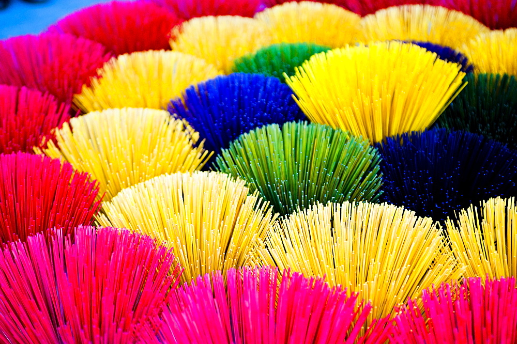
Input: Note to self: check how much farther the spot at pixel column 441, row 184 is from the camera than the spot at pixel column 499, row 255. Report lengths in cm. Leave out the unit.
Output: 17.9
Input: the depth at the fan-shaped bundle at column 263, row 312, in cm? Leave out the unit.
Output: 80.3
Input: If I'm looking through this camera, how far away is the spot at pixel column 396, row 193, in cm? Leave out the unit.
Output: 109.2
